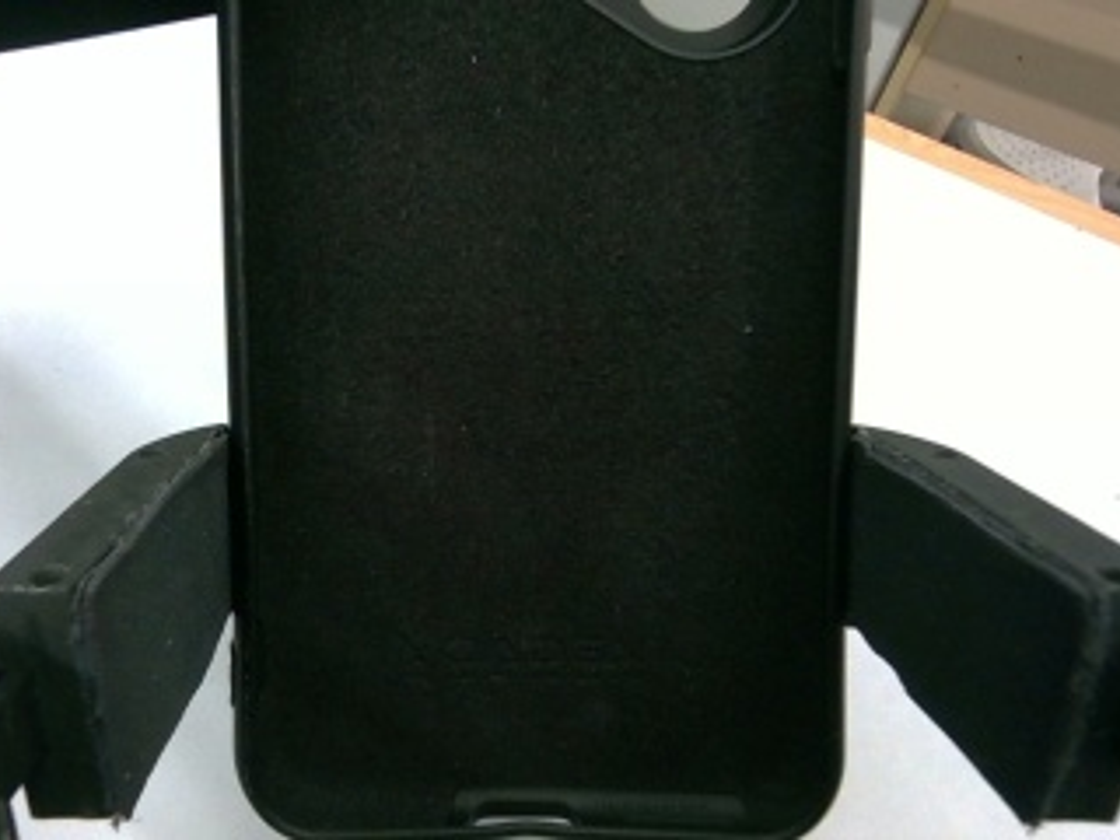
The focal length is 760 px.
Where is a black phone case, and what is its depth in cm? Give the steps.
Position in the image: (544, 201)
Edge pixels: (236, 418), (845, 418)
Size in pixels = 845 - 236 = 609 px
Actual size: about 7.6 cm
Distance = focal length * actual size / size in pixels = 760 * 7.6 / 609 = 9.5 cm
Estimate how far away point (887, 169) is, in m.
0.376
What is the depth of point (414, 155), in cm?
10.0
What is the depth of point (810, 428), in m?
0.094
